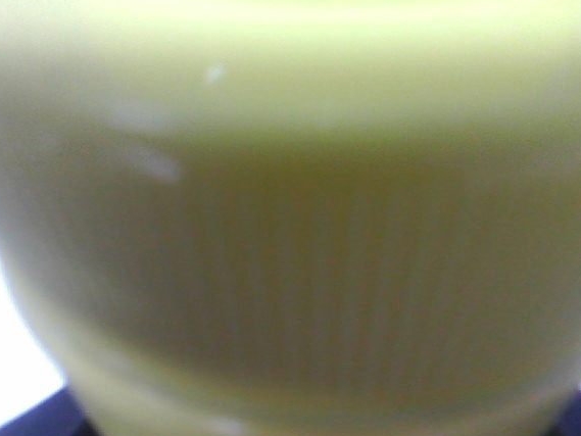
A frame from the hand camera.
How much more remote from the camera is the point at <579, 45> than the point at <2, 191>? Tell me briefly.
Answer: It's 11.3 centimetres deeper.
Report the depth value at the point at <300, 278>. Tell me briefly.
Answer: About 10.3 centimetres.
Quick one: depth of the point at <18, 83>? Tell me briefly.
Answer: Its depth is about 20.0 centimetres.
Depth reading at the point at <530, 195>? Tell me briefly.
Answer: 13.2 centimetres, roughly.
Give the 3D distance separating the point at <303, 218> and the point at <530, 195>. Tell me briefly.
Answer: Roughly 6.4 centimetres.
Where along the depth axis is the point at <188, 263>, counting from the camera? Tell me briefly.
Answer: The camera is 10.8 centimetres from the point at <188, 263>.
